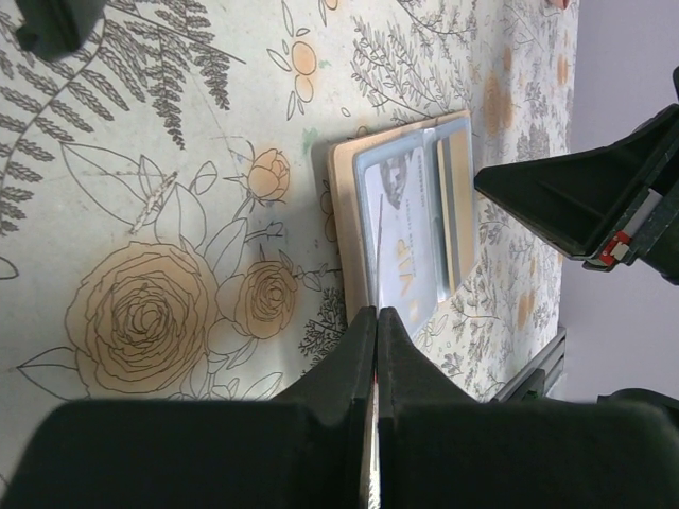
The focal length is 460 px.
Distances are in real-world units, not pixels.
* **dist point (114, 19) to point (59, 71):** 0.7 inches.
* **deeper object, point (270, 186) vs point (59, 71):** Point (270, 186).
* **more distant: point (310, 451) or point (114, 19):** Point (114, 19).
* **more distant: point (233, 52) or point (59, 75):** Point (233, 52).
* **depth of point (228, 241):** 5.4 inches.
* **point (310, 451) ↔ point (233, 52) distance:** 4.9 inches.
